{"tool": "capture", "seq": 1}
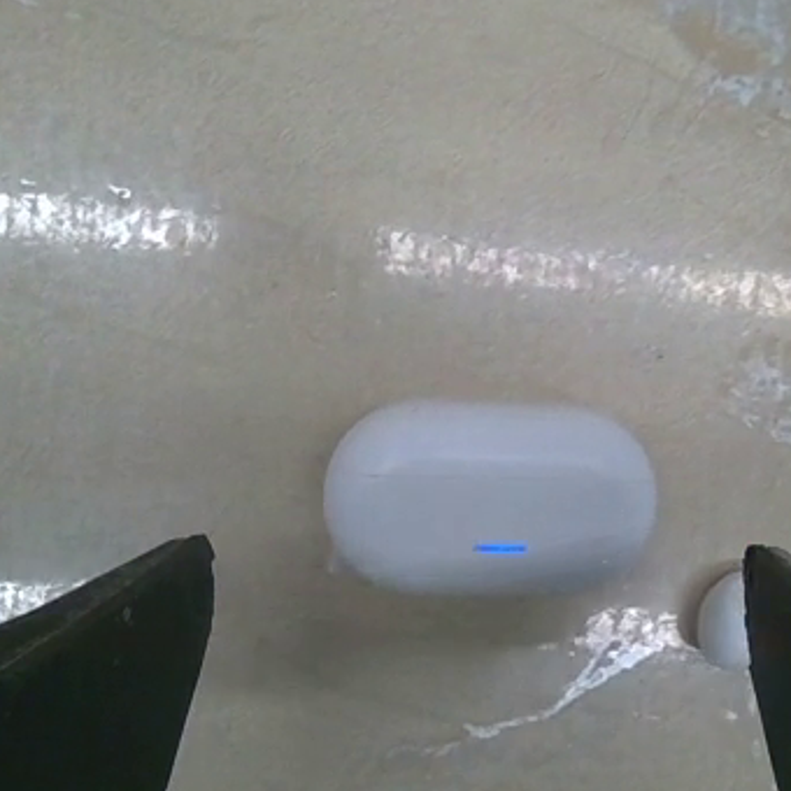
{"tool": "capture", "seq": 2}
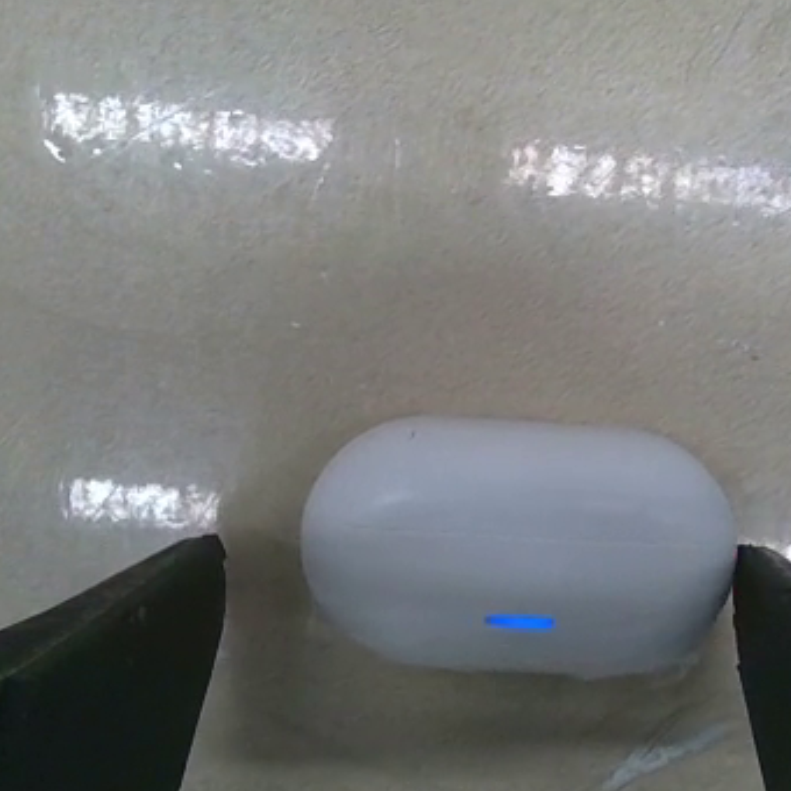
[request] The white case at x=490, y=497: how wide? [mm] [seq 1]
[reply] 38 mm.
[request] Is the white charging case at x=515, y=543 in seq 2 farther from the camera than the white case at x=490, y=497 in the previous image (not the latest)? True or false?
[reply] False.
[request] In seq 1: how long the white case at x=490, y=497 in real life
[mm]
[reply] 68 mm.
